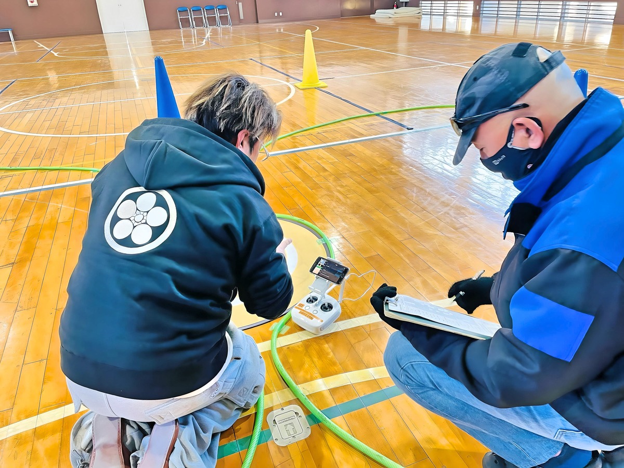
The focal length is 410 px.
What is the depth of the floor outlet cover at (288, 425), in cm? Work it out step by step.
Edge pixels: (270, 431), (306, 418)
Real size ≈ 16.4 cm
Apparent size = √((306 - 270)² + (431 - 418)²) = 38 px
Distance from the camera = focal length · real size / apparent size = 410 · 16.4 / 38 = 176.9 cm
